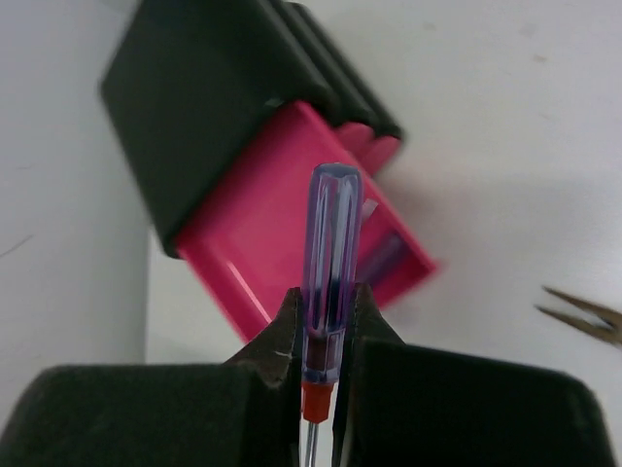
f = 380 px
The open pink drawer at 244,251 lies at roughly 33.7 centimetres from the camera.
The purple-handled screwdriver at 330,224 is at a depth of 10.2 centimetres.
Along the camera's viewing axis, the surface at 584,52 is 29.3 centimetres out.
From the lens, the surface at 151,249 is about 66.2 centimetres away.
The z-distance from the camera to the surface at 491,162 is 33.3 centimetres.
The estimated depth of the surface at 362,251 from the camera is 28.6 centimetres.
